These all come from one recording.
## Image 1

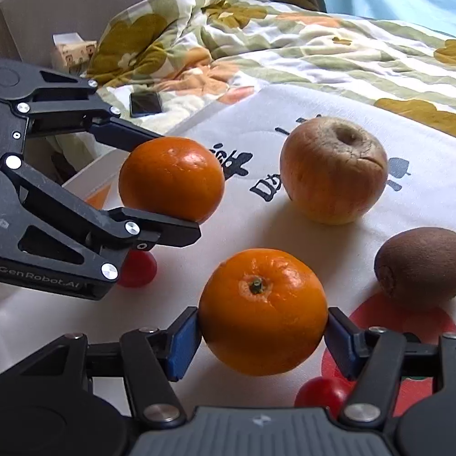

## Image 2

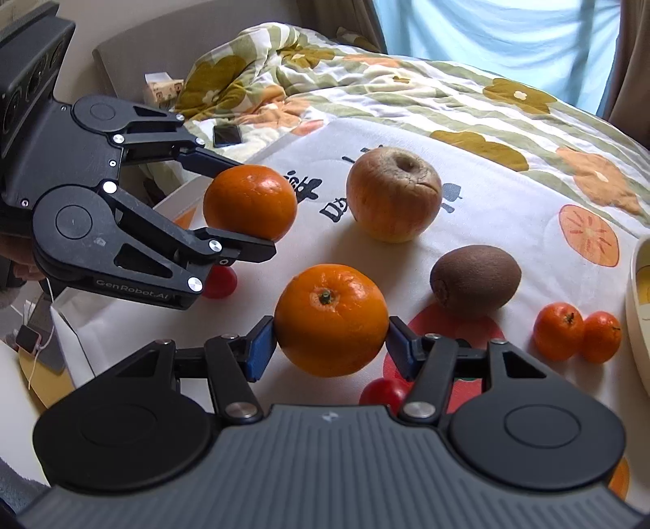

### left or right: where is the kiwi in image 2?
right

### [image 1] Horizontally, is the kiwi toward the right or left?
right

